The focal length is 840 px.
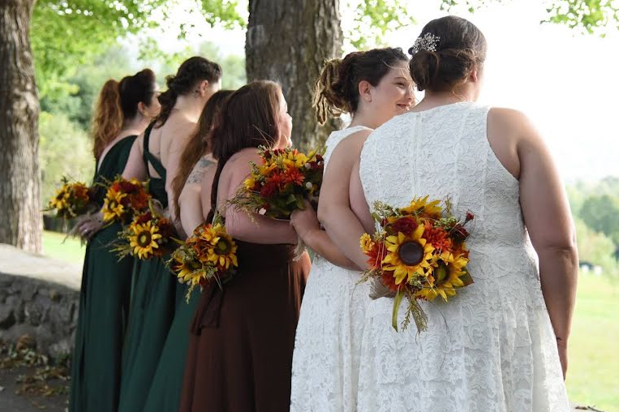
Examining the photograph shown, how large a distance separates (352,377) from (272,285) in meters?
0.95

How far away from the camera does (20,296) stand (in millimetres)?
7904

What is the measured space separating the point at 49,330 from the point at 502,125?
574 centimetres

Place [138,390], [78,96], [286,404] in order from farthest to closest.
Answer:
[78,96]
[138,390]
[286,404]

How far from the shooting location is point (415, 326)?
8.78 ft

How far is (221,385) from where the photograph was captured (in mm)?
3705

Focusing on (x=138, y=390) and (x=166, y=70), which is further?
(x=166, y=70)

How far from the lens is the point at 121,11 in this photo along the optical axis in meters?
16.2

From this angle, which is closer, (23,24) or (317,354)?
(317,354)

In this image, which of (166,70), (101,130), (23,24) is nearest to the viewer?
(101,130)

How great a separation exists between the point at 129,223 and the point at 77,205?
0.58 m

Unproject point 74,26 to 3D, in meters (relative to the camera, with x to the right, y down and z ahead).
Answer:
(-4.96, -3.78, 17.74)

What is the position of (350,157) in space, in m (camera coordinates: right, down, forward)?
(0.15, -0.18, 3.09)

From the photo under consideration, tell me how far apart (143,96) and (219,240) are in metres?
2.15

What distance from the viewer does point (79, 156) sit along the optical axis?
4607 centimetres

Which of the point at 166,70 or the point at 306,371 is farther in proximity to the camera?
the point at 166,70

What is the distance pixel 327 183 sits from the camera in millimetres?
3116

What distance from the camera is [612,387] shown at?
16.5 m

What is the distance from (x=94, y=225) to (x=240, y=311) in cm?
204

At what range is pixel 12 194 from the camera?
1185cm

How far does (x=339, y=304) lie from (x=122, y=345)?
2580 millimetres

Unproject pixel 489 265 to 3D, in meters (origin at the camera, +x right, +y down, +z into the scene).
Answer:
(0.55, 0.18, 2.58)

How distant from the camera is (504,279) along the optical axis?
2.58 metres
